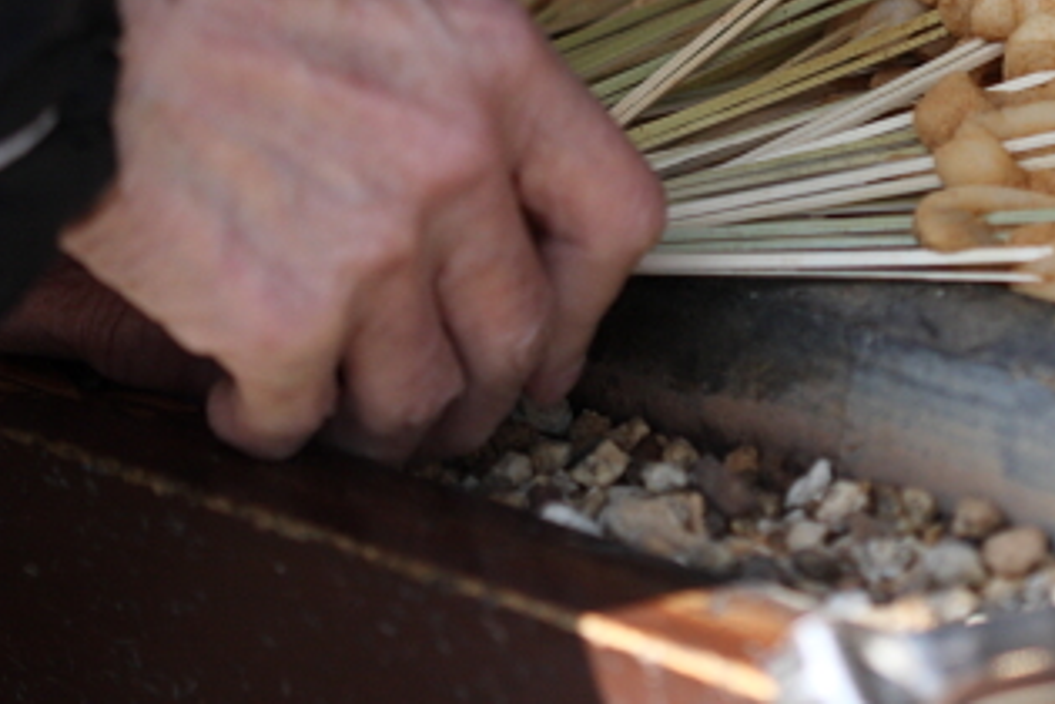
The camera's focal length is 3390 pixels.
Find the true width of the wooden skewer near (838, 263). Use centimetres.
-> 0.3 cm
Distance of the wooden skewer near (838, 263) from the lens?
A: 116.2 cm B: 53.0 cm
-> B
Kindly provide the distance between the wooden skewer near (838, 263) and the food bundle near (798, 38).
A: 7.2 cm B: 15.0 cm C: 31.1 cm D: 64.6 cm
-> A
